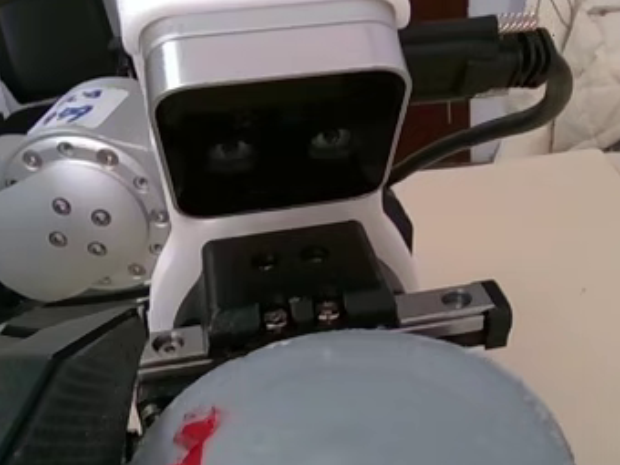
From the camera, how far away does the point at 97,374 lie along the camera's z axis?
3.11 inches

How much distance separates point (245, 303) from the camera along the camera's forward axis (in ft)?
0.453

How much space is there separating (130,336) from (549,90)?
0.120 metres

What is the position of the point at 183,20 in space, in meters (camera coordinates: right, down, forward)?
(-0.020, -0.033, 0.115)

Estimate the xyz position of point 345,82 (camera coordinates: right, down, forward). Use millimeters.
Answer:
(6, -24, 118)

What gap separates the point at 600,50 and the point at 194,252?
3.570 ft

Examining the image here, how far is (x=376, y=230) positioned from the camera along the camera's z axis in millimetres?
163

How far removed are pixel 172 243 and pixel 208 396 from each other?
7.9cm

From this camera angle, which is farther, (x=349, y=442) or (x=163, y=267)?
(x=163, y=267)

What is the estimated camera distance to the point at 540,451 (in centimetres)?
7.4

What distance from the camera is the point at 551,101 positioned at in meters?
0.172

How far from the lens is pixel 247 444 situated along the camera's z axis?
0.078 metres

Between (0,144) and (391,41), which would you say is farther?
(0,144)

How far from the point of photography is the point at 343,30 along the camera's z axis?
116 mm

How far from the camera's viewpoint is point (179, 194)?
0.466 feet

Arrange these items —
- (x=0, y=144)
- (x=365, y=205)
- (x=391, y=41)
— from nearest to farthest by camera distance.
(x=391, y=41), (x=365, y=205), (x=0, y=144)

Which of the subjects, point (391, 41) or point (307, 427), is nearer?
point (307, 427)

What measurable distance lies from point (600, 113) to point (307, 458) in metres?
1.106

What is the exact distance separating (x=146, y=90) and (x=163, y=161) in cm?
1.6

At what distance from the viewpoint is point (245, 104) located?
0.119 m

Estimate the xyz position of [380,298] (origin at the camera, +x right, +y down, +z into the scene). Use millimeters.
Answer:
(14, 13, 137)

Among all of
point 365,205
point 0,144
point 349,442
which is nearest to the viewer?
point 349,442
